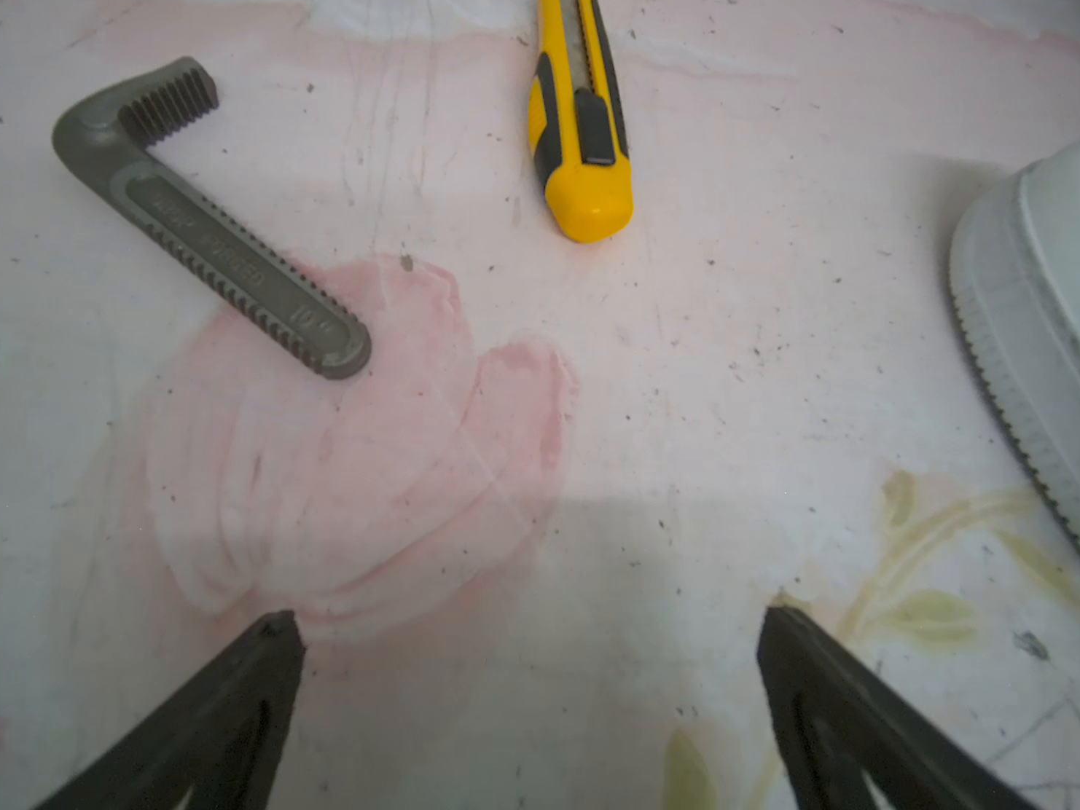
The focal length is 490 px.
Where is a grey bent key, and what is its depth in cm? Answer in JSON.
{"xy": [133, 113], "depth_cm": 15.4}
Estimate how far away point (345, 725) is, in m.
0.105
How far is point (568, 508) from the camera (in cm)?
13.2
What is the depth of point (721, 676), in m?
0.120
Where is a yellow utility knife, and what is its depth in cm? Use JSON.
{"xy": [575, 104], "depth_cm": 17.7}
